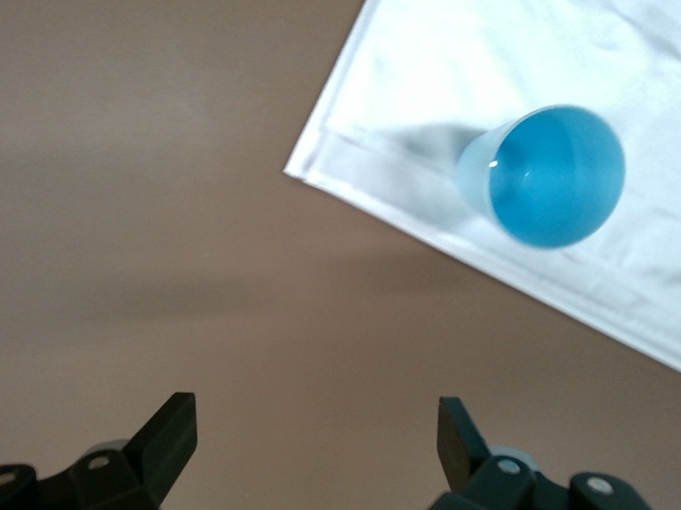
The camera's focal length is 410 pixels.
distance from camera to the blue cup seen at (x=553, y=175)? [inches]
Depth: 10.6 inches.
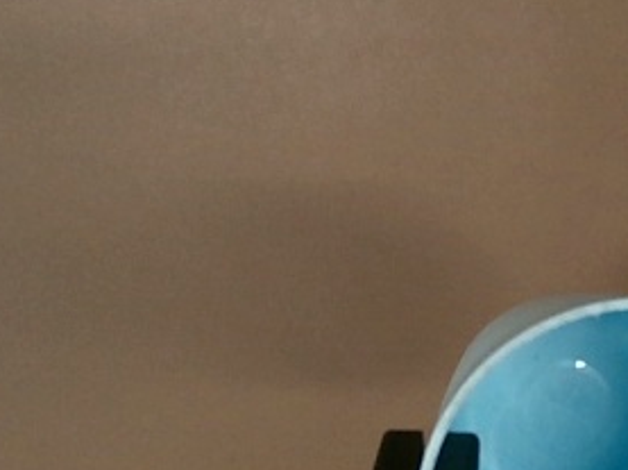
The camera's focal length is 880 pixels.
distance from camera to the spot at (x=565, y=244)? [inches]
Depth: 11.9 inches.
